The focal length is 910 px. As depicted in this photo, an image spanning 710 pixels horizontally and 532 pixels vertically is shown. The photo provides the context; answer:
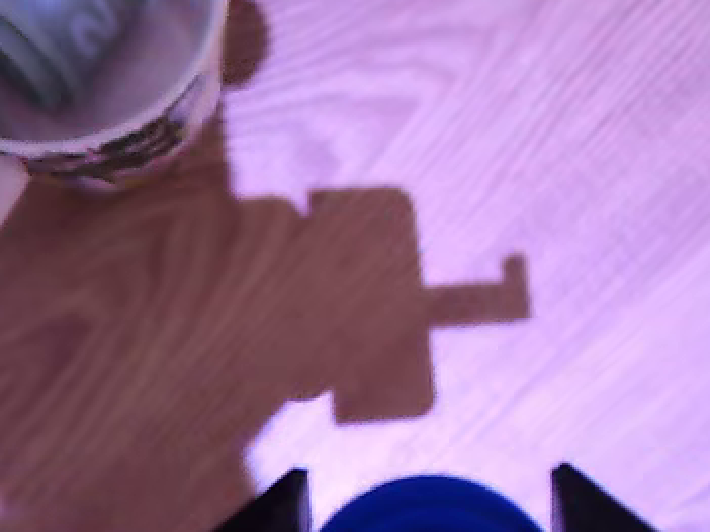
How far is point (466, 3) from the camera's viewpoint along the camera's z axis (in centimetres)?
29.1

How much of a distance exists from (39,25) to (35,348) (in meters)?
0.09

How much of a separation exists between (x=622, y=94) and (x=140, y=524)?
19.9 centimetres

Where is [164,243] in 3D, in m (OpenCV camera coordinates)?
(-0.056, -0.007, 0.273)

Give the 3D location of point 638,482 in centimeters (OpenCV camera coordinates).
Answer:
(8.8, 6.7, 27.9)

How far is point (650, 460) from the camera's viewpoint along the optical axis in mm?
281

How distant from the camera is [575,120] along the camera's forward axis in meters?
0.29

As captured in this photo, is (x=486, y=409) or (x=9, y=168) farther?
(x=486, y=409)

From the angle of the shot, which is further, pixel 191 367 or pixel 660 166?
pixel 660 166

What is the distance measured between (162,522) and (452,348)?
0.10 meters

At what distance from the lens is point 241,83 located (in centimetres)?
28.1

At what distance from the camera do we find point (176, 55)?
0.25 metres

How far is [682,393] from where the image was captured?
0.28 meters

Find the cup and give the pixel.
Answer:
(174,124)

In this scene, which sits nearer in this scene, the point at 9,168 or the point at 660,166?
the point at 9,168

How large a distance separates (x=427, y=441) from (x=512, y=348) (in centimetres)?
3.9

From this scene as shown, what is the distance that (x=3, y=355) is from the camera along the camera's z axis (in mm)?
265

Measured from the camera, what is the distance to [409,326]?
0.912 feet
